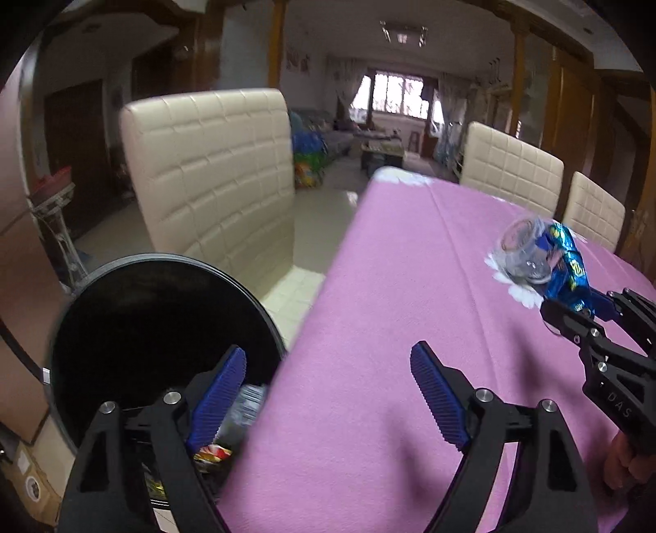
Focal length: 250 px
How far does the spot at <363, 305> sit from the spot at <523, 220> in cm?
25.7
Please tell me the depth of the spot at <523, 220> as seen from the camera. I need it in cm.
25.7
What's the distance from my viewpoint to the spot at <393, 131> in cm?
459.3
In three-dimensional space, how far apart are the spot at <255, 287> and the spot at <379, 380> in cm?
49.0
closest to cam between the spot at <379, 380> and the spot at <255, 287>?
spot at <379, 380>
